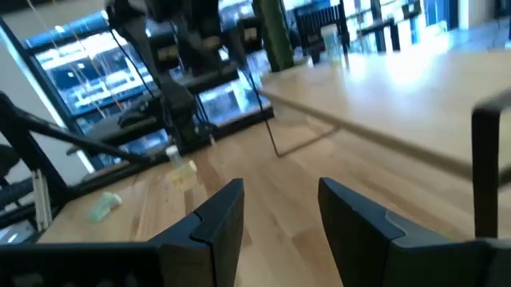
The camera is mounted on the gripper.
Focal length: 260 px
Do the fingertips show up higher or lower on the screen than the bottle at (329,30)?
lower
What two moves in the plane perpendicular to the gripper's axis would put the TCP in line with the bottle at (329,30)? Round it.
11 centimeters to the right, then 8 centimeters up
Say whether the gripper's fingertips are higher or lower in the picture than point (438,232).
higher
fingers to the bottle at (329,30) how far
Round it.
about 41 centimeters
